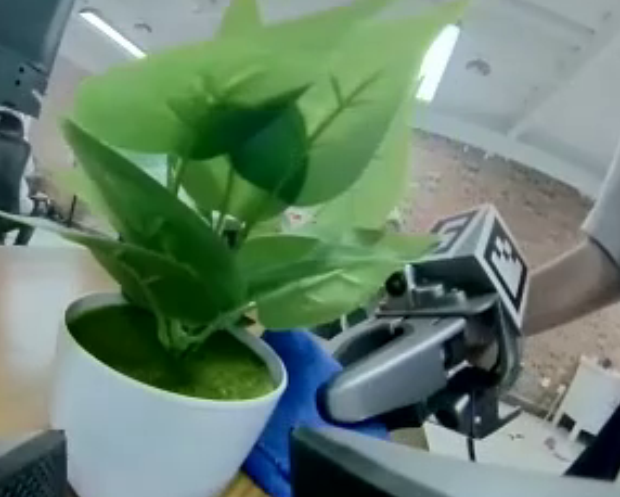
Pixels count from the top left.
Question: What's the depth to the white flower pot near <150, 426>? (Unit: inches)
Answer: 3.6 in

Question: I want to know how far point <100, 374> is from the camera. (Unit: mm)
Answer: 76 mm

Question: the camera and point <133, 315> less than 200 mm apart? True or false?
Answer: true

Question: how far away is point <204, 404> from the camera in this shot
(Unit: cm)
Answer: 9.7 cm

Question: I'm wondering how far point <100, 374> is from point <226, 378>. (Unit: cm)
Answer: 5.6 cm

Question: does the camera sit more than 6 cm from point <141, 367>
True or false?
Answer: true

